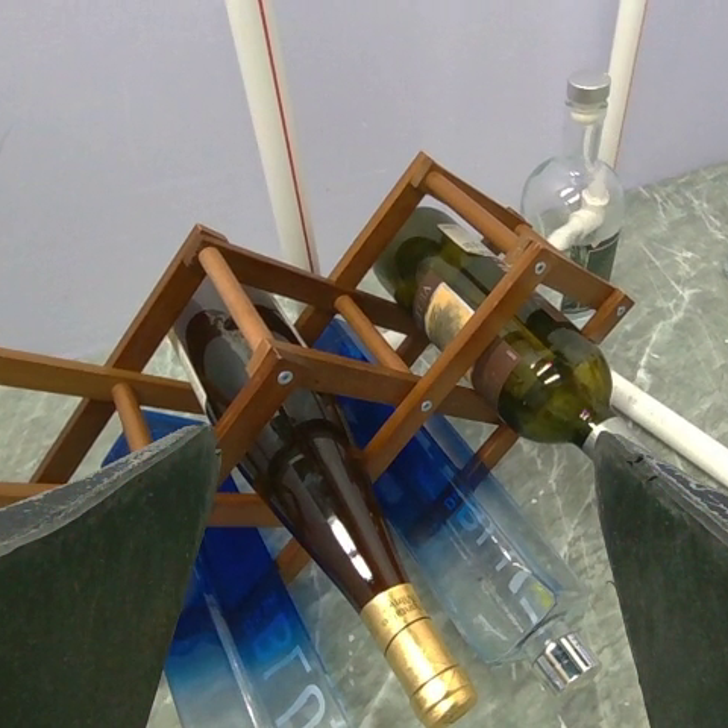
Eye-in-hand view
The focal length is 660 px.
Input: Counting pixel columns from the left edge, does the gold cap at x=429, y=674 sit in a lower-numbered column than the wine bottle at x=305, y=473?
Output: No.
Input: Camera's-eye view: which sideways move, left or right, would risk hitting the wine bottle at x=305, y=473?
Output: Left.
